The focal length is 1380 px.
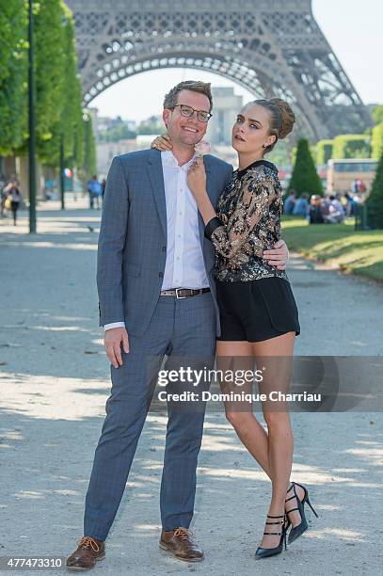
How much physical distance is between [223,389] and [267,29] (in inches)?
2981

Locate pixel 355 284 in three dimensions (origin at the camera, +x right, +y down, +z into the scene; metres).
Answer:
(2.23, -0.04, 18.83)

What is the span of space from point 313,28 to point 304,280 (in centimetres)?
6059

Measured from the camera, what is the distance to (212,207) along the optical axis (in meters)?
5.09

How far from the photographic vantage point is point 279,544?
5.12 metres

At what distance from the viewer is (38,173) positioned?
232ft

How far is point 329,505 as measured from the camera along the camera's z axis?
595 centimetres

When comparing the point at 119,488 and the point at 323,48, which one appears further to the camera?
the point at 323,48

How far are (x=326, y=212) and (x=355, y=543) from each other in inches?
1365

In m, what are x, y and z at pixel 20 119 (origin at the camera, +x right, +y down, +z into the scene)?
(-4.94, -4.87, 39.84)

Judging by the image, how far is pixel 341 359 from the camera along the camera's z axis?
10.9m

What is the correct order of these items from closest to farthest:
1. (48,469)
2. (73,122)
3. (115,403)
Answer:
(115,403) → (48,469) → (73,122)

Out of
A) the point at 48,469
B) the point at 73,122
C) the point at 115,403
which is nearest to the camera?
the point at 115,403

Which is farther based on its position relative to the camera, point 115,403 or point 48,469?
point 48,469

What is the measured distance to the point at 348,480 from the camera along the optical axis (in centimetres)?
647

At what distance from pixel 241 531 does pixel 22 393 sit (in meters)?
3.86

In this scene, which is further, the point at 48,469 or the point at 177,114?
the point at 48,469

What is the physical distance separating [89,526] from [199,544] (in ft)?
1.58

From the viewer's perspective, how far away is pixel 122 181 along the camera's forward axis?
5.09 m

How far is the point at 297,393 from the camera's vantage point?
31.0 ft

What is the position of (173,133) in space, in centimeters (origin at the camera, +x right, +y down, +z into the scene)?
(-7, -58, 515)

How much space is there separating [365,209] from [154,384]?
2725cm

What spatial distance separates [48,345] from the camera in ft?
38.3
